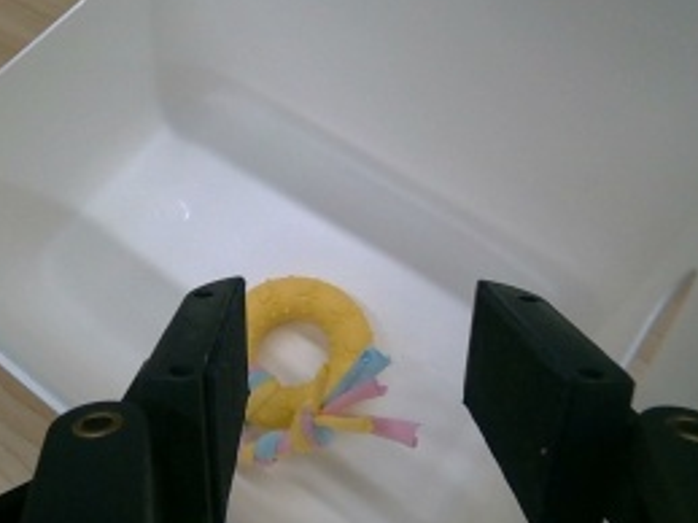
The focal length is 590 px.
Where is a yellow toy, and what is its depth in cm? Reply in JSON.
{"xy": [295, 413], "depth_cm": 24.7}
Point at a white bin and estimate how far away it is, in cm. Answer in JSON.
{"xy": [402, 138], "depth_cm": 27.7}
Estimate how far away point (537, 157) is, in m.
0.233
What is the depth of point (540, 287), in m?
0.269
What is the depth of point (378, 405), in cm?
25.8
